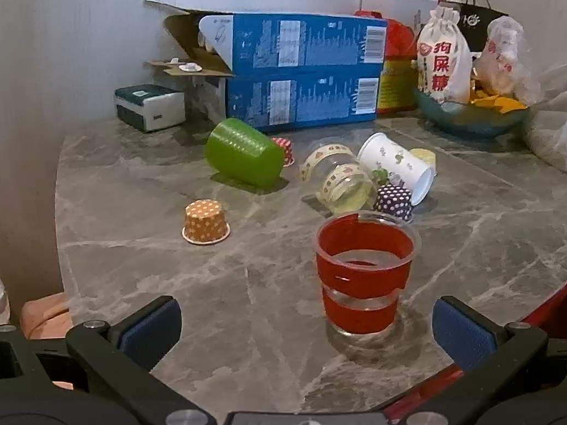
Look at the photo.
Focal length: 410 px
Q1. If this photo were rotated 90 degrees counterclockwise, would the green plastic cup @ (237, 151) end up above or below the white paper cup @ (380, 153)?
A1. Below.

Q2. Suppose the green plastic cup @ (237, 151) is moved to where the white paper cup @ (380, 153) now sits. Which way does it go in the image, right or left?
A2. Right.

